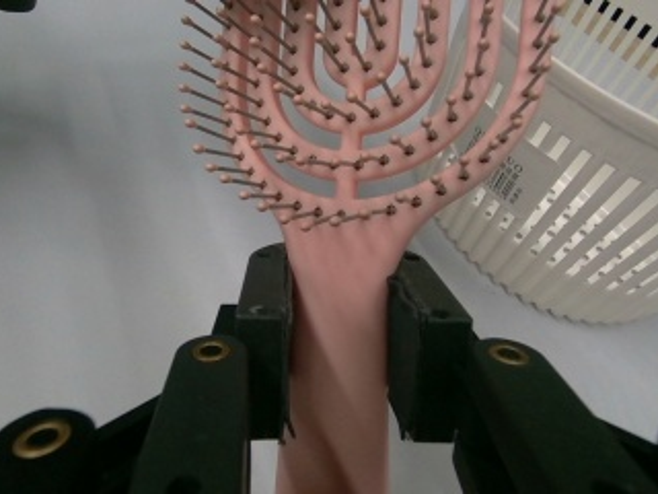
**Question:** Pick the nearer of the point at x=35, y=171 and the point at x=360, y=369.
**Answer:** The point at x=360, y=369

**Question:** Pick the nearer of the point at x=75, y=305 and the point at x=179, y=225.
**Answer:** The point at x=75, y=305

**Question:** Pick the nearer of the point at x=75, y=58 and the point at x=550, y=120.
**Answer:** The point at x=550, y=120

